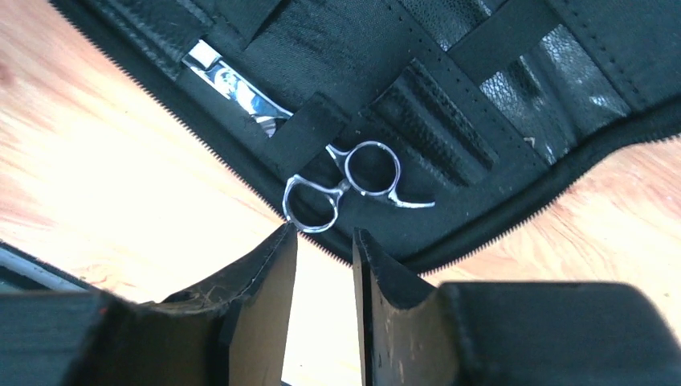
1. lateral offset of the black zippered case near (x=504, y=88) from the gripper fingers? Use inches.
Roughly 2.7 in right for the black zippered case near (x=504, y=88).
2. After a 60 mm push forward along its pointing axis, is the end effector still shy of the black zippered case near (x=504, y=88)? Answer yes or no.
no
